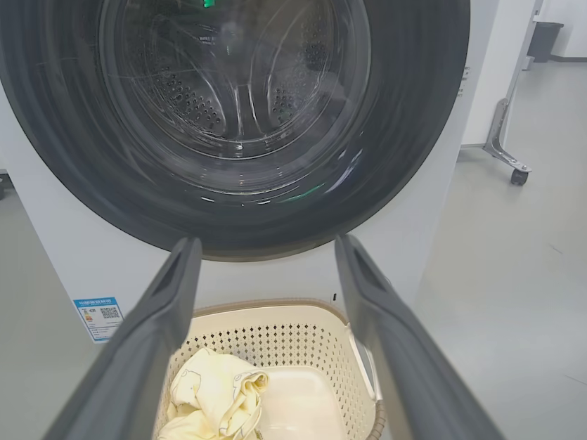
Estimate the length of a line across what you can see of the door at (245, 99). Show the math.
True size ~ 48.4 cm
Edges: (8, 99), (455, 99)
Size in pixels = 455 - 8 = 447 px
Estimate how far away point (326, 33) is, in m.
0.40
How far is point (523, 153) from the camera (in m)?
1.31
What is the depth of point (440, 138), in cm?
45.9
